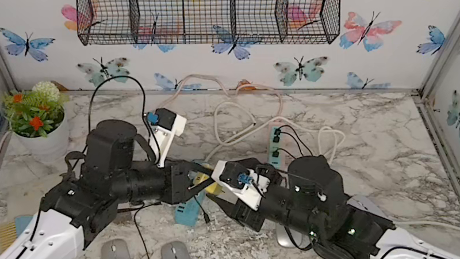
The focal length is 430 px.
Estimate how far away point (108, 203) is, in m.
0.59
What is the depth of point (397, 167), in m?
1.07
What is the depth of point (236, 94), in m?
1.23
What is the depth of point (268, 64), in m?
1.21
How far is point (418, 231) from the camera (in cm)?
96.9
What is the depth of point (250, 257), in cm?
92.9
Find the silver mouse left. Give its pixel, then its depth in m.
(116, 255), 0.909 m
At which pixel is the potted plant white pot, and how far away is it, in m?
(29, 146), 1.025 m
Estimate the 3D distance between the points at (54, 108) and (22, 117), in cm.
7.9
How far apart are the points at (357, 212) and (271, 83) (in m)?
0.70
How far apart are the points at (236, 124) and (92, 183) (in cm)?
62.1
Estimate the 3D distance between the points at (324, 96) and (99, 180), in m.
0.82
